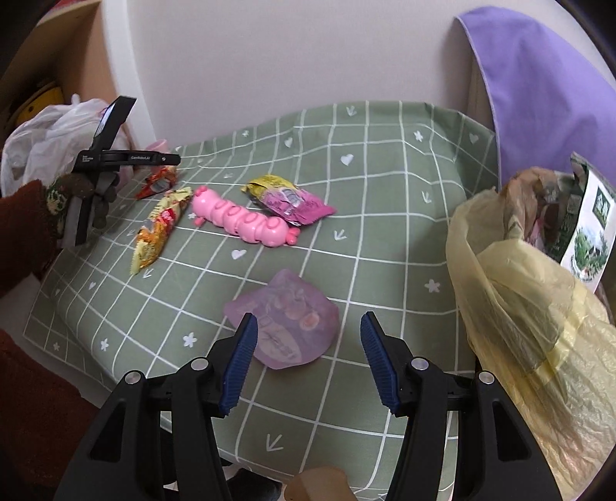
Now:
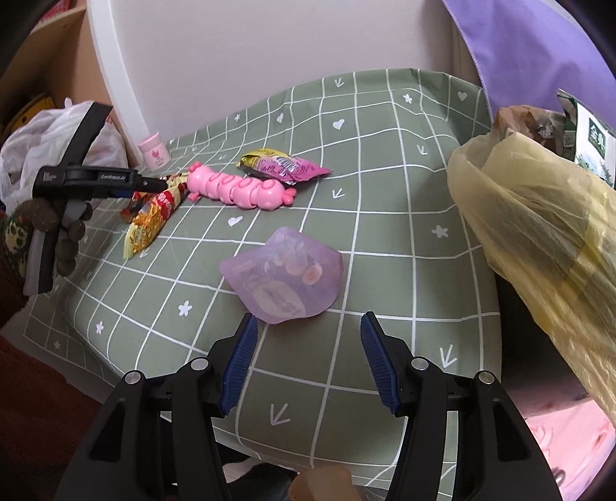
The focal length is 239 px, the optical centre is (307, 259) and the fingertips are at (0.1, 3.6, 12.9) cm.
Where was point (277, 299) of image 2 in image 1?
[276, 342]
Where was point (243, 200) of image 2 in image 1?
[247, 235]
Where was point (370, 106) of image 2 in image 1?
[380, 144]
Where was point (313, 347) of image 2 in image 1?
[306, 390]
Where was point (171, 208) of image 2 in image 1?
[173, 224]
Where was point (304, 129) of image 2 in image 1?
[312, 158]
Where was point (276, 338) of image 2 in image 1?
[273, 379]
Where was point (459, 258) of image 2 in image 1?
[446, 315]
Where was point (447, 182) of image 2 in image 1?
[445, 244]
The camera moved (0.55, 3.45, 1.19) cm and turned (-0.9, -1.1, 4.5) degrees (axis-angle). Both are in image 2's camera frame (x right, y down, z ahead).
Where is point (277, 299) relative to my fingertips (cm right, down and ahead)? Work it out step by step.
Match in image 1: (276, 342)
Lens distortion: too large to triangulate
Estimated depth ≈ 16.0 cm
Right of the camera = (x - centre x) · depth / focal length = (277 - 307) · 16.0 / 239 = -2.0 cm
Down from the camera = (y - centre y) · depth / focal length = (299 - 259) · 16.0 / 239 = 2.7 cm
Offset = (right, down, depth) - fingertips = (-2.0, 2.7, 16.0) - (0.1, 3.6, 12.9) = (-2.1, -0.9, 3.1) cm
Between the fingers? no
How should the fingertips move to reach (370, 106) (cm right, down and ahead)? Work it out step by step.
Match in image 1: (380, 144)
Lens distortion: too large to triangulate
Estimated depth ≈ 24.0 cm
Right of the camera ≈ 7.7 cm
Down from the camera ≈ -18.4 cm
Offset = (right, down, depth) - fingertips = (7.7, -18.4, 24.0) - (0.1, 3.6, 12.9) = (7.6, -22.0, 11.1) cm
Between the fingers? no
